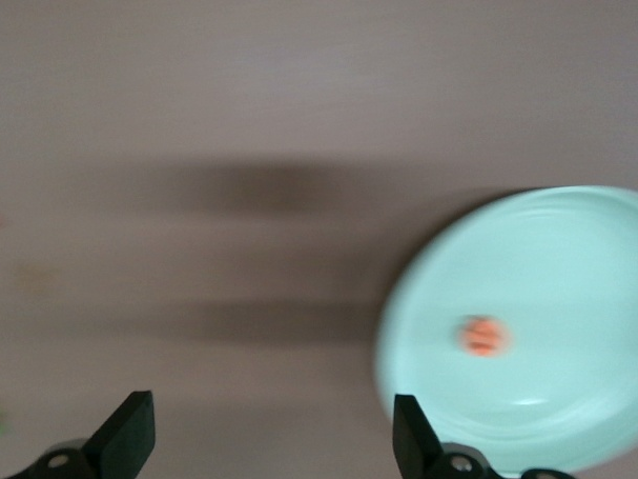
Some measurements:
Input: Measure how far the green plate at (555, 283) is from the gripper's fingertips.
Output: Roughly 19.6 centimetres.
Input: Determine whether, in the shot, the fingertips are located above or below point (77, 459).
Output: Above.
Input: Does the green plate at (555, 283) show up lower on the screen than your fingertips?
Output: No.
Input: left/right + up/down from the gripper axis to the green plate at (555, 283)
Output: 17.0 centimetres right and 3.1 centimetres up.
